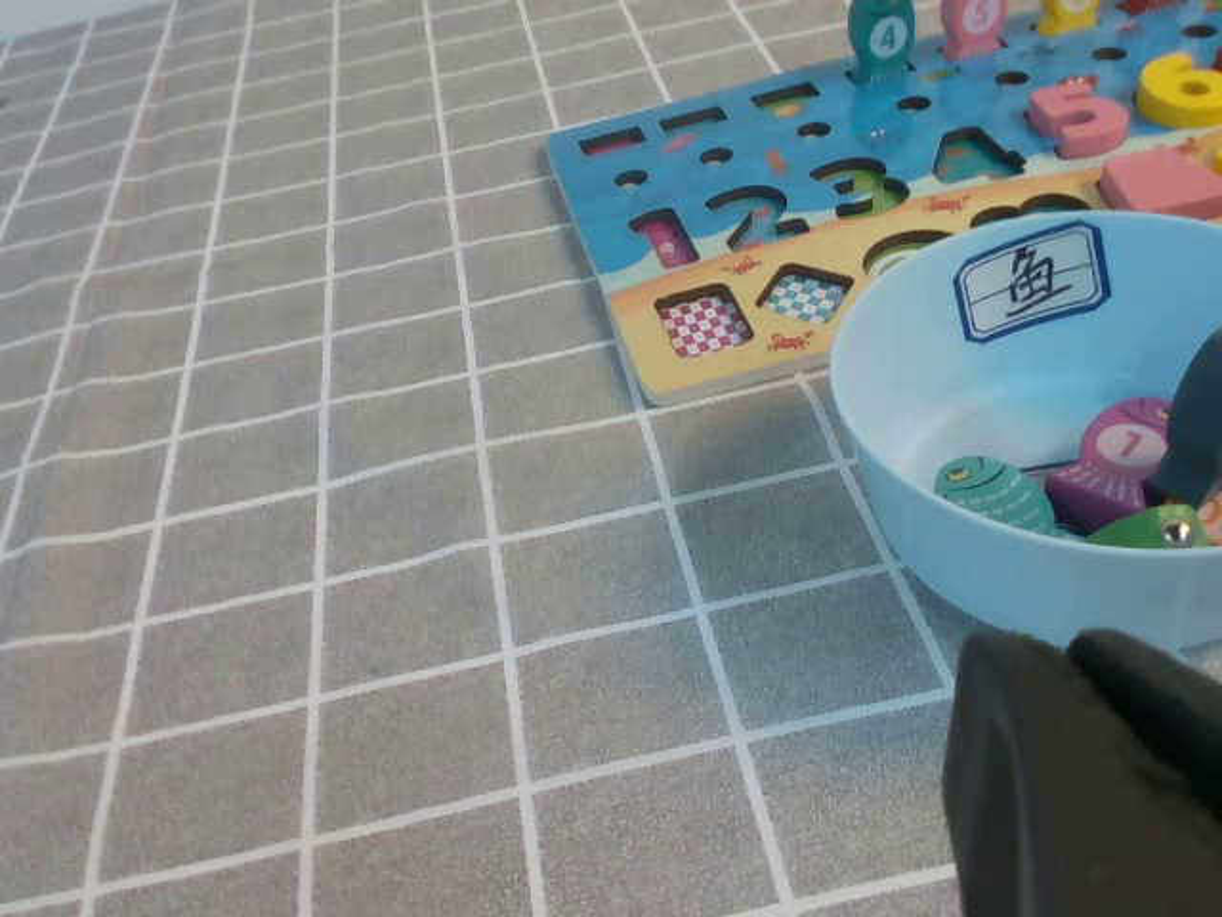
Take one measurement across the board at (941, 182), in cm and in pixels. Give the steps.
Physical span ~ 21.3 cm
Endpoints: (597, 273), (1160, 125)
Apparent span = sqrt((1160 - 597)**2 + (273 - 125)**2) = 582 px
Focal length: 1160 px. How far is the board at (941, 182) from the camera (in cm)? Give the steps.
Distance = focal length * physical span / apparent span = 1160 * 21.3 / 582 = 42.5 cm
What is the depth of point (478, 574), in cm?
32.4
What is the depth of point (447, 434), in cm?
37.3
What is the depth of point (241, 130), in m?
0.589
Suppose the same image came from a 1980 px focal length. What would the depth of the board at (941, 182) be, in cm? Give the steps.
Distance = focal length * physical span / apparent span = 1980 * 21.3 / 582 = 72.5 cm
